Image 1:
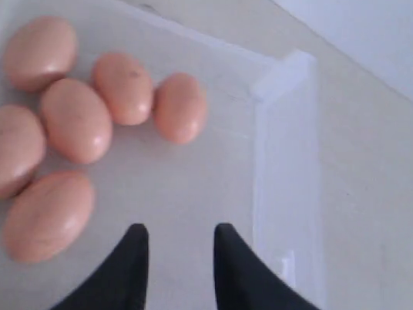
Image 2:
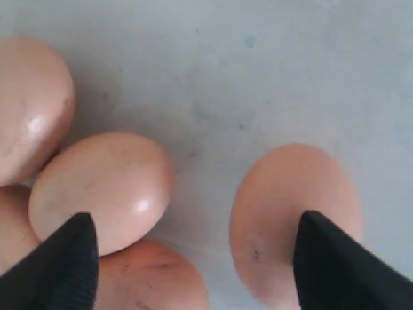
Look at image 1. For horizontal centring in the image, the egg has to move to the right.
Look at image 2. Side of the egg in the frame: right.
